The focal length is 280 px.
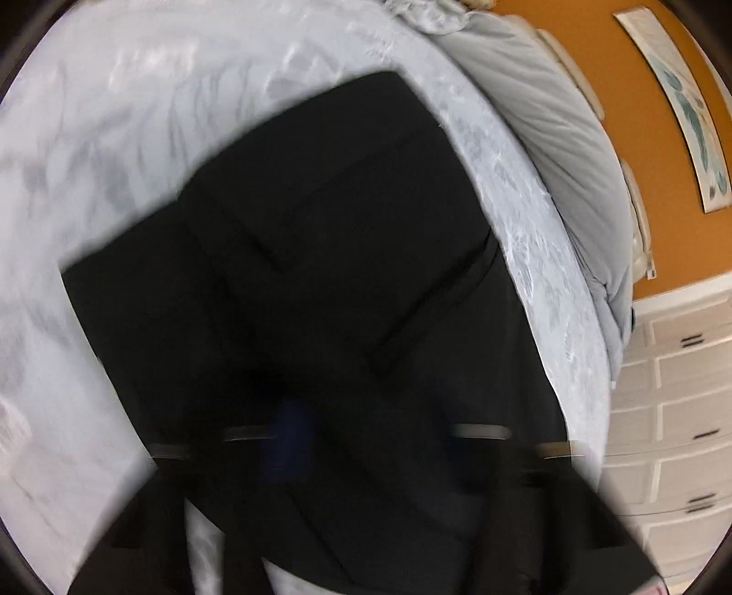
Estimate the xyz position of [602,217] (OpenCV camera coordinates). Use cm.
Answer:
(70.1, -27.1, 59.6)

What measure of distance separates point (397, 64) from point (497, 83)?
1.362 ft

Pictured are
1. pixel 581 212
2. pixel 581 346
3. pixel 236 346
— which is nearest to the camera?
pixel 236 346

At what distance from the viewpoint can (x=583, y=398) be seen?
0.495 metres

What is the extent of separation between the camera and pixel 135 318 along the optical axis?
8.2 centimetres

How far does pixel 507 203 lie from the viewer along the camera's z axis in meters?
0.368

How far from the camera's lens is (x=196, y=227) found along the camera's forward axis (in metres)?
0.102

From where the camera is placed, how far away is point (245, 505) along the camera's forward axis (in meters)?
0.083

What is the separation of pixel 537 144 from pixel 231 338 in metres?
0.832

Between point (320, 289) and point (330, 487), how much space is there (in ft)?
0.293

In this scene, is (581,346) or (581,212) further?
(581,212)

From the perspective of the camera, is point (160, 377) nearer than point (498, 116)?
Yes

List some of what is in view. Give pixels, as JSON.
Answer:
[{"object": "butterfly bedspread", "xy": [114, 137]}]

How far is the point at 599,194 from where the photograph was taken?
1.827ft

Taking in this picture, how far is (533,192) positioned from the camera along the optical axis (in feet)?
1.724

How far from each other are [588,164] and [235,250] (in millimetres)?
858

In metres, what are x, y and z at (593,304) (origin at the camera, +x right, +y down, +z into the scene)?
(0.859, -0.015, 0.828)

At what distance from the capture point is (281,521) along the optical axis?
0.294 ft
